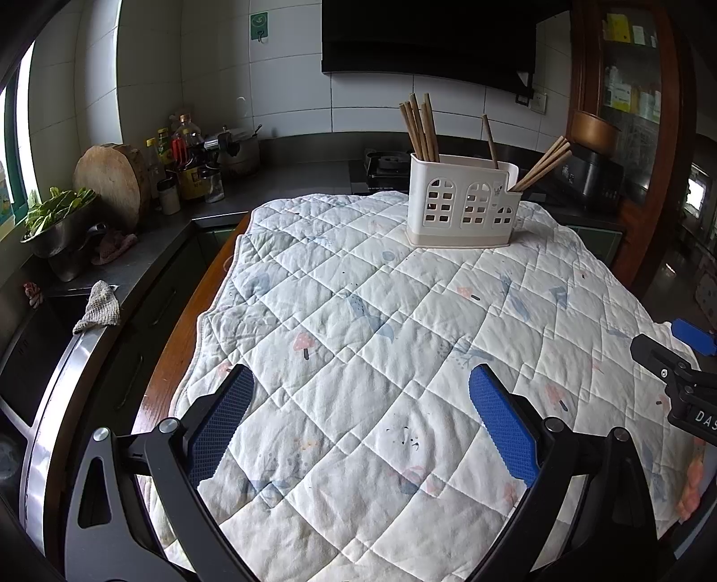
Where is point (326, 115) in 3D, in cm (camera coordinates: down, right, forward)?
(-69.5, -14.1, 93.8)

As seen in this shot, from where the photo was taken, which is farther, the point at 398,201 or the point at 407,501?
the point at 398,201

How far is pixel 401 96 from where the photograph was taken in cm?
89.9

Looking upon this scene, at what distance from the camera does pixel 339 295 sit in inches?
13.61

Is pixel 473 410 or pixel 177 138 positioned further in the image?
pixel 177 138

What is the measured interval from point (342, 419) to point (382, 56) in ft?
3.628

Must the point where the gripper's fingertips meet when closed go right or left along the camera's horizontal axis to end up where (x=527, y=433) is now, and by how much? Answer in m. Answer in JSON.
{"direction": "right", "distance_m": 0.049}

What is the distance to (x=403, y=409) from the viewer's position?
0.222m

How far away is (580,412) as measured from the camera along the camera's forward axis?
0.636 ft

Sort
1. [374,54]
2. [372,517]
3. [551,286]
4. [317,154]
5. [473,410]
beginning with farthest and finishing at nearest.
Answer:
[317,154] → [374,54] → [551,286] → [473,410] → [372,517]

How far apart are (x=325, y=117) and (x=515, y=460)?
116.6 cm

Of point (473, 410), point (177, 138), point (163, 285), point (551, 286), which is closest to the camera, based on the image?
point (473, 410)

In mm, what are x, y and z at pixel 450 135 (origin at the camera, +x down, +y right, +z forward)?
(-665, 381, 1010)

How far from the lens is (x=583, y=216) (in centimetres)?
69.4

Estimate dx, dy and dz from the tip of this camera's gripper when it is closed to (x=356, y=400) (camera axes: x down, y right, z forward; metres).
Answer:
(0.063, -0.004, 0.099)

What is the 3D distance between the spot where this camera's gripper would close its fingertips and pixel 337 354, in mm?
146

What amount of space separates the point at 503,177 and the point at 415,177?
0.140 m

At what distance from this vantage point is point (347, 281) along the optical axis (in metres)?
0.365

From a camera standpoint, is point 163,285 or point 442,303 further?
point 163,285

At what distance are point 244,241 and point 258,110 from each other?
821 millimetres

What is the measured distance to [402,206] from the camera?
56.7 cm

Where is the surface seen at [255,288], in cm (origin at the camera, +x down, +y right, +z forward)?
(-0.2, -14.4, 35.7)

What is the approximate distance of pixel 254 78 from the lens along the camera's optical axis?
0.795 m

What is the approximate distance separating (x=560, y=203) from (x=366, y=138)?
788mm

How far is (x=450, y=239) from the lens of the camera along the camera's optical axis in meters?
0.430

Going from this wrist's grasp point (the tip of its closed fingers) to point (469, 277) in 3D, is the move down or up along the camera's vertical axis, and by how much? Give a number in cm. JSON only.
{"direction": "up", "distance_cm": 5.2}

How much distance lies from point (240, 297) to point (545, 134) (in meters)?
1.462
